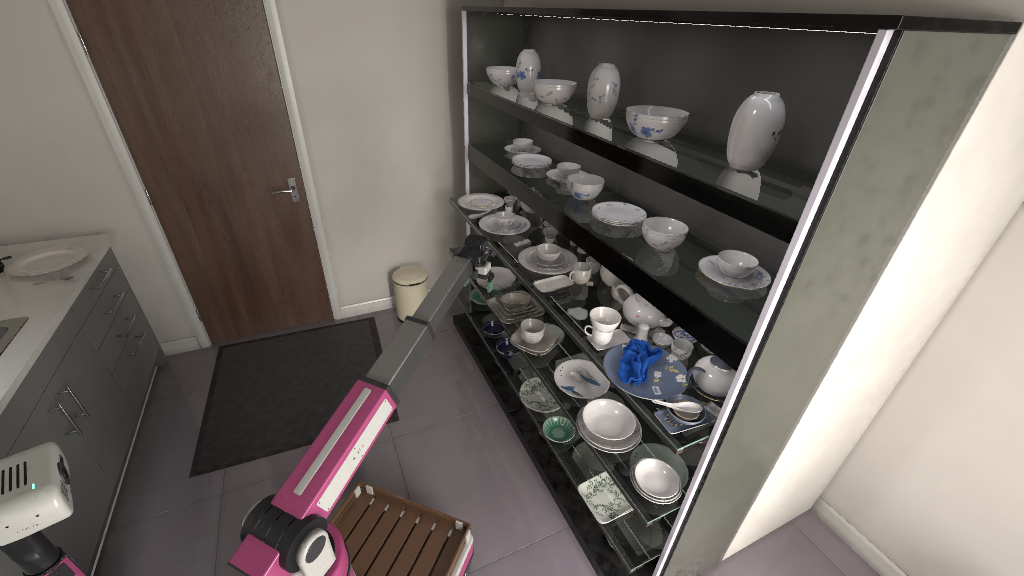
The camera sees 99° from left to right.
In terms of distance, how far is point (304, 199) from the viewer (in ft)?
9.06

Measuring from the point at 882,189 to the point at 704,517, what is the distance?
3.817ft

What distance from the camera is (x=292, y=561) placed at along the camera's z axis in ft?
3.22

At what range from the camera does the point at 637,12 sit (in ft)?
3.89

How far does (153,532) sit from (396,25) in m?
2.79

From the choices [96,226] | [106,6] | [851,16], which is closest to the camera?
[851,16]

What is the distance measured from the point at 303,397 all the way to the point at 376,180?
1432mm

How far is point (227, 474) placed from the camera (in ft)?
7.11

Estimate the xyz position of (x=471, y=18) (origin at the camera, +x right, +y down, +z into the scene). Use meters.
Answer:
(-0.213, -1.418, 2.304)

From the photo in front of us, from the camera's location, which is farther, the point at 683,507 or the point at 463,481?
the point at 463,481

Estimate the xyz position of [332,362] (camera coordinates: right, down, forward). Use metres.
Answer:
(-1.176, 0.488, 2.869)

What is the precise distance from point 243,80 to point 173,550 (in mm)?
2271

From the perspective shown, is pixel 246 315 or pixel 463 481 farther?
pixel 246 315

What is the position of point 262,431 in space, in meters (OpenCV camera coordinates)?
(-1.361, 0.783, 2.389)

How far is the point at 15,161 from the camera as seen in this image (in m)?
2.12

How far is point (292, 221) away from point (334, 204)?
279 millimetres

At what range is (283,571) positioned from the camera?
99.3 cm

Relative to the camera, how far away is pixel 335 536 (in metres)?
1.16

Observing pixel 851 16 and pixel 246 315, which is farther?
pixel 246 315

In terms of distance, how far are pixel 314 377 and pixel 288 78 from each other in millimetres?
1745

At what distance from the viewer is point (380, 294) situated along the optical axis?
10.916 ft

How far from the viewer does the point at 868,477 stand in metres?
1.85

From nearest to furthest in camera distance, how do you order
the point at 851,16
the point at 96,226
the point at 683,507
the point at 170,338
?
the point at 851,16 < the point at 683,507 < the point at 96,226 < the point at 170,338
